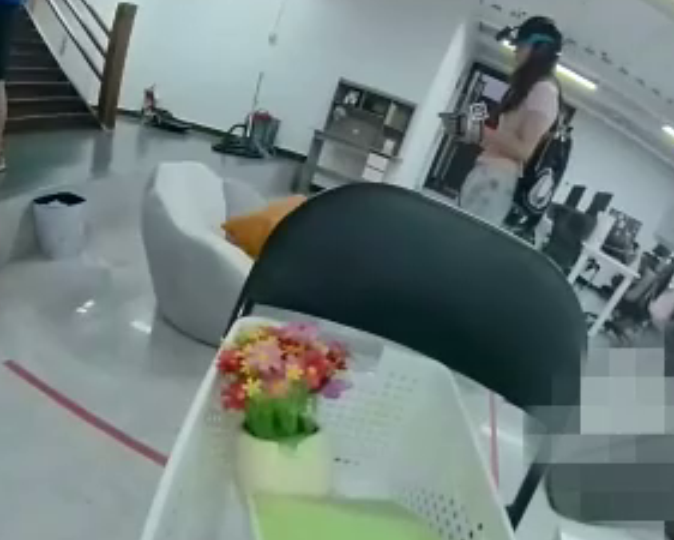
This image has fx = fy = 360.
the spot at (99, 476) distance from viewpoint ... 76.1 cm.
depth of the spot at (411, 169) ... 457.5 cm.
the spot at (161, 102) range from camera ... 471.5 cm.
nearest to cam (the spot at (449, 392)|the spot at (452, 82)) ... The spot at (449, 392).
